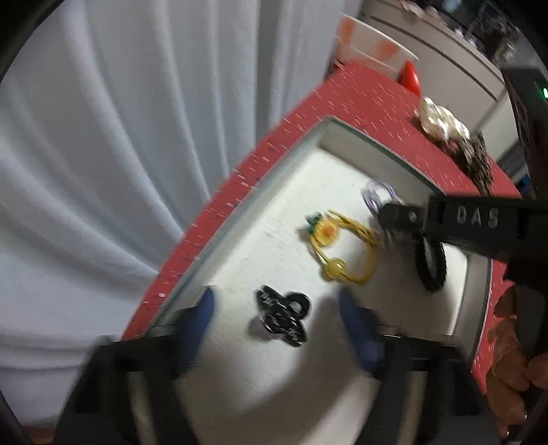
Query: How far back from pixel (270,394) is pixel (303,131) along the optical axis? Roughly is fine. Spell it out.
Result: ninety-three millimetres
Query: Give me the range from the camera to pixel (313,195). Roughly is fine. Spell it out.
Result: one hundred sixty-three millimetres
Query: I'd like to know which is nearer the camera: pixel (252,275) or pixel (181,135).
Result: pixel (252,275)
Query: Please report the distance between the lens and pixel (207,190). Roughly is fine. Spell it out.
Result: four hundred eighteen millimetres
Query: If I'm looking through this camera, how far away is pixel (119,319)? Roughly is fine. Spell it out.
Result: three hundred seventy-five millimetres
